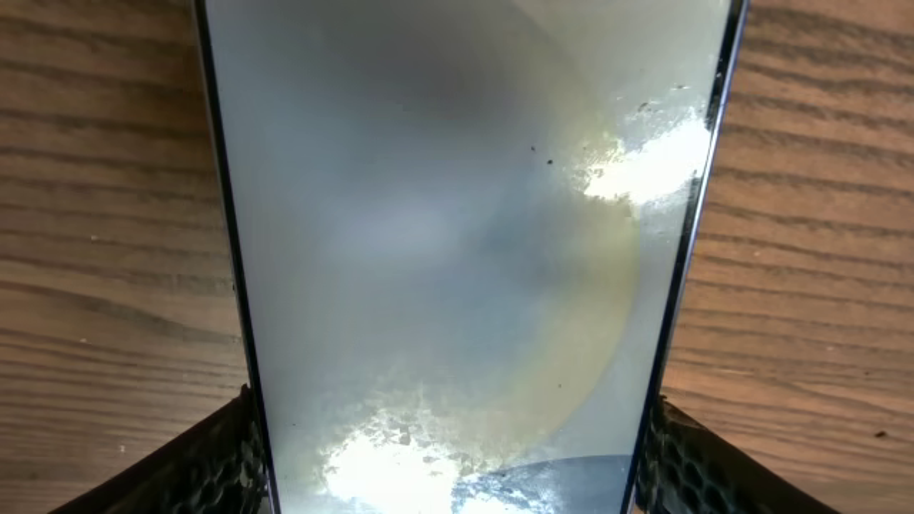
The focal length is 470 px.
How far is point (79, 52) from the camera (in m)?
0.077
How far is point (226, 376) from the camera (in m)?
0.123
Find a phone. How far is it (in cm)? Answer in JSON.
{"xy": [464, 140], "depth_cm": 6.7}
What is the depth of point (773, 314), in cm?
13.4
